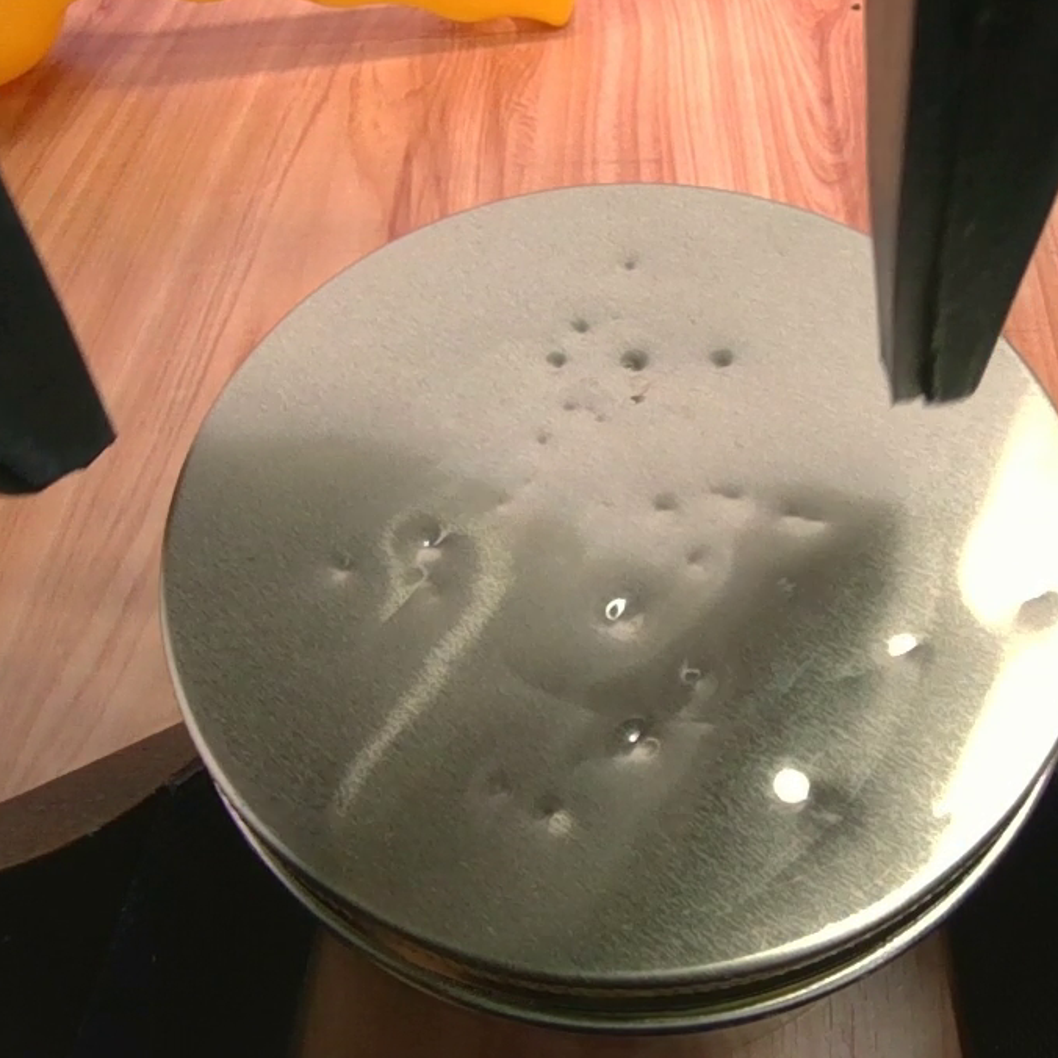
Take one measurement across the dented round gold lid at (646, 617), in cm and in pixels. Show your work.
True size ≈ 7.8 cm
Edge pixels: (277, 330), (972, 871)
Size in pixels = √((972 - 277)² + (871 - 330)²) = 881 px
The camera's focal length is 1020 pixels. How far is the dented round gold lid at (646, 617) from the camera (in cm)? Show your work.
Depth = focal length · true size / size in pixels = 1020 · 7.8 / 881 = 9.0 cm
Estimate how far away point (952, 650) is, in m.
0.08
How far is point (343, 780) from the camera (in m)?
0.08
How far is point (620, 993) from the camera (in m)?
0.07
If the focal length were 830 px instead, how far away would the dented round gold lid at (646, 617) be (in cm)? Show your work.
Depth = focal length · true size / size in pixels = 830 · 7.8 / 881 = 7.3 cm
